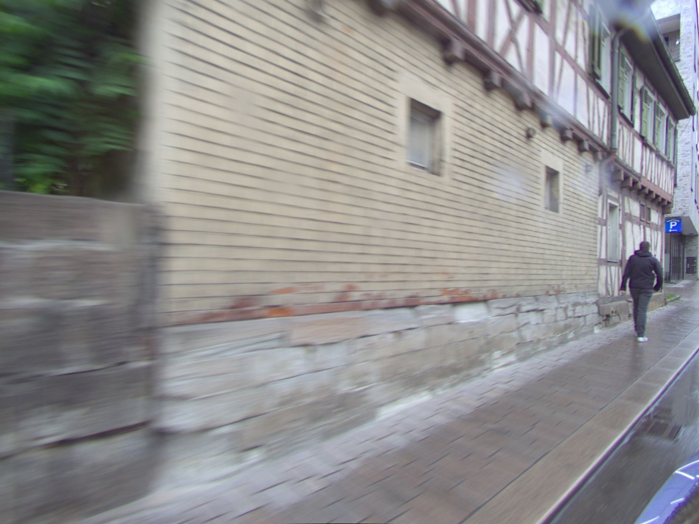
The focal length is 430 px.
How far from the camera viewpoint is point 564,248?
7282mm

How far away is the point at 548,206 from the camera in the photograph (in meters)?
7.17

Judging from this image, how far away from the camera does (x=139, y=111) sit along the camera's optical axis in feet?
8.82

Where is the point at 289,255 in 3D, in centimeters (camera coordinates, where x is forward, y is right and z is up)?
(311, -43, 4)

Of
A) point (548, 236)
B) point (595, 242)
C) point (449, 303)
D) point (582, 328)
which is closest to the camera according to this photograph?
point (449, 303)

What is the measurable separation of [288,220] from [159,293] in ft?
3.42

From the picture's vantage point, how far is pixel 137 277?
2376 millimetres

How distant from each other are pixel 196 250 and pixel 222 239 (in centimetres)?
19

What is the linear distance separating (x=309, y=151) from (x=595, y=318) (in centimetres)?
744

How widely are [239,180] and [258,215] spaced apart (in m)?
0.25

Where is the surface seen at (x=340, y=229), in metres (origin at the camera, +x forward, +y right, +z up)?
(3.49, -0.08, 0.25)

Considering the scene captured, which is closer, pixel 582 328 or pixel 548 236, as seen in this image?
pixel 548 236

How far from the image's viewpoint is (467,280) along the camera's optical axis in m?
4.98

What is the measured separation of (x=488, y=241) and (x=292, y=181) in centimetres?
306

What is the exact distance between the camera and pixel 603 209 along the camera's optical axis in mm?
9314

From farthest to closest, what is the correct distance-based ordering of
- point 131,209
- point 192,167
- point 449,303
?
1. point 449,303
2. point 192,167
3. point 131,209

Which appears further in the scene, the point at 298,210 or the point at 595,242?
the point at 595,242

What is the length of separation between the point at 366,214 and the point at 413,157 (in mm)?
1106

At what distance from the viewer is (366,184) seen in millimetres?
3715

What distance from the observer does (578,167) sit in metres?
7.74

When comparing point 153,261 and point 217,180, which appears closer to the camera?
point 153,261

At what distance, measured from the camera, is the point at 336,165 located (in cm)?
347

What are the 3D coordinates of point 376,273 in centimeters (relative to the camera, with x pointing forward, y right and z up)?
(381, 24, -10)
